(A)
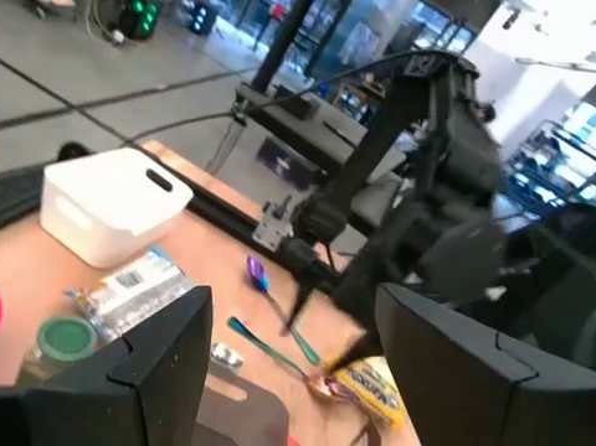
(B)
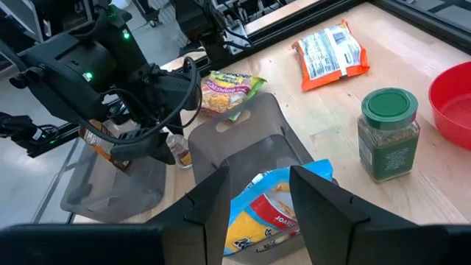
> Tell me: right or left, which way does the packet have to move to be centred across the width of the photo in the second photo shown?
left
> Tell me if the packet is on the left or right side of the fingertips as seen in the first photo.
left
